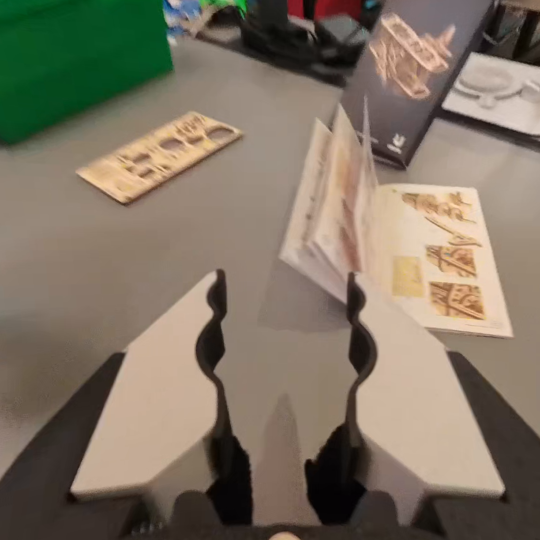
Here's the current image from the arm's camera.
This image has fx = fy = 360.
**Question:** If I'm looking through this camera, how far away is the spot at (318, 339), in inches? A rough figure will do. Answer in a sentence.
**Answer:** The camera sees the spot at (318, 339) at a depth of 10 inches.

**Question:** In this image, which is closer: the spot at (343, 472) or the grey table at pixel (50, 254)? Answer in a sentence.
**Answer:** In this photo, of the spot at (343, 472) and the grey table at pixel (50, 254), the one closer to the camera is the spot at (343, 472).

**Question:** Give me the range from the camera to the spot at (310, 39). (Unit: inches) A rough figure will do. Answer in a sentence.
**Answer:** The camera depth at the spot at (310, 39) is 23 inches.

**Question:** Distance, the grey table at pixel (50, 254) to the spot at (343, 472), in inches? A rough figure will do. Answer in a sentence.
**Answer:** The estimated distance from the spot at (343, 472) to the grey table at pixel (50, 254) is 12 inches.

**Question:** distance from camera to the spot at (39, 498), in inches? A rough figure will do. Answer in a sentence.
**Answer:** From the lens, the spot at (39, 498) is about 2 inches away.

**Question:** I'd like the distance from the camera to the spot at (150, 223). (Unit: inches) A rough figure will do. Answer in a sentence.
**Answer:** The camera depth at the spot at (150, 223) is 14 inches.

